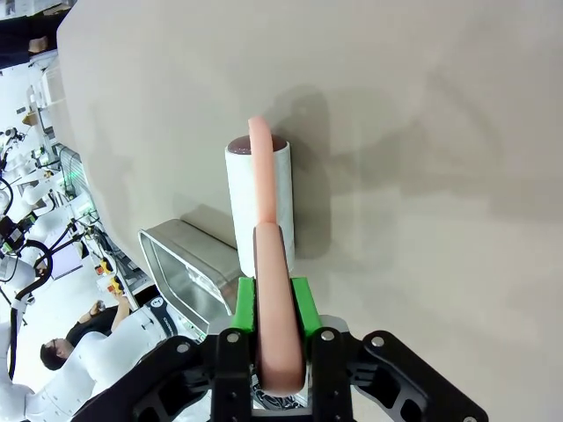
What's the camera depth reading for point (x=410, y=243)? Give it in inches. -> 7.6 inches
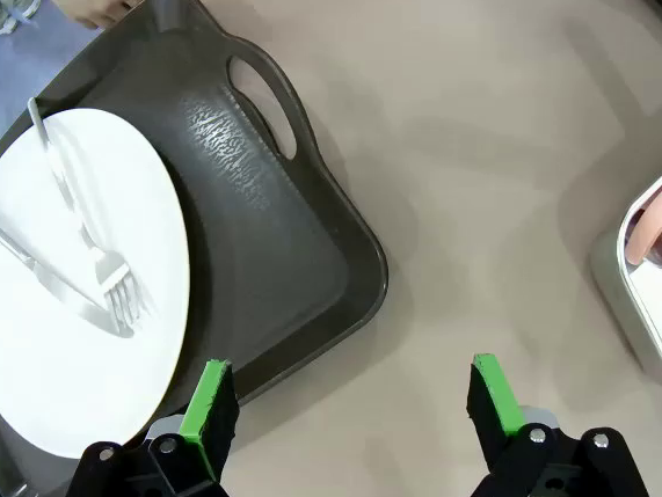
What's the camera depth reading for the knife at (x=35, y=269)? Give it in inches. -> 10.5 inches
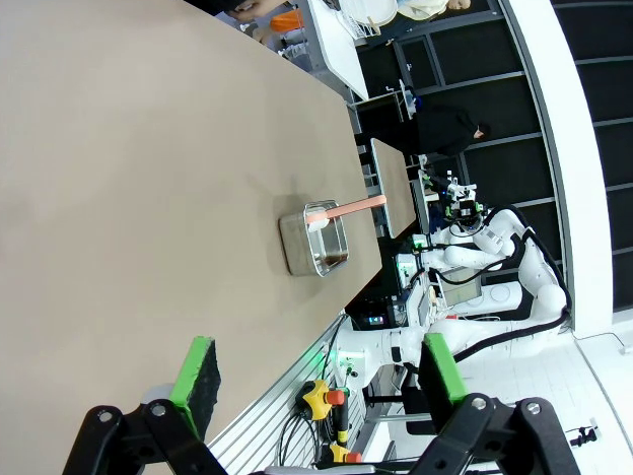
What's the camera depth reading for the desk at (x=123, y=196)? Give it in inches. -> 13.1 inches
